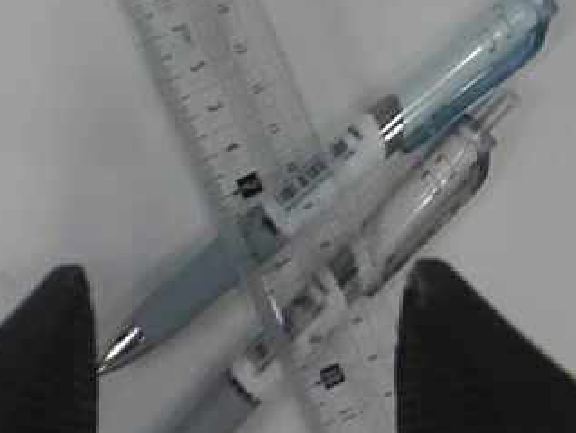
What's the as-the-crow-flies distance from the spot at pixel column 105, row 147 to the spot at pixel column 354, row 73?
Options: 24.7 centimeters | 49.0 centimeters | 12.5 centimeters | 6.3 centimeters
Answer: 6.3 centimeters
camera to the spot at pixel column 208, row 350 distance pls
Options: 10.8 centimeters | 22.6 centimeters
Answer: 22.6 centimeters
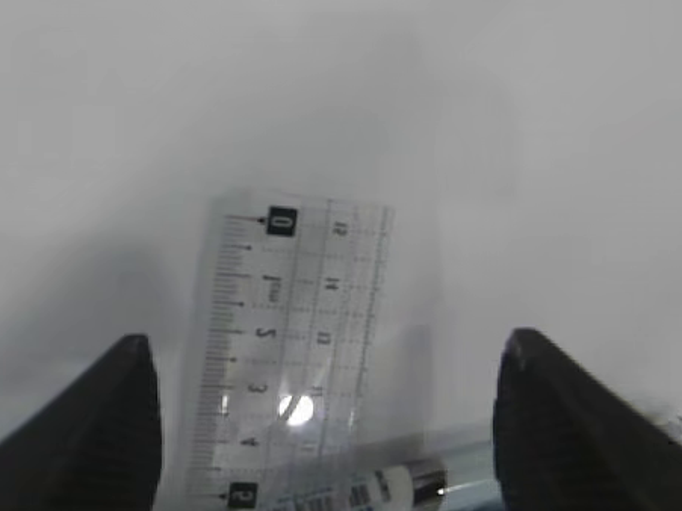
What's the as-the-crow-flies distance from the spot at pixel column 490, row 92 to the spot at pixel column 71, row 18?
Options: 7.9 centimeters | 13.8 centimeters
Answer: 7.9 centimeters
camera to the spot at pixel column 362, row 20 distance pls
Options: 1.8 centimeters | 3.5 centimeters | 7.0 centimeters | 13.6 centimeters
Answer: 13.6 centimeters
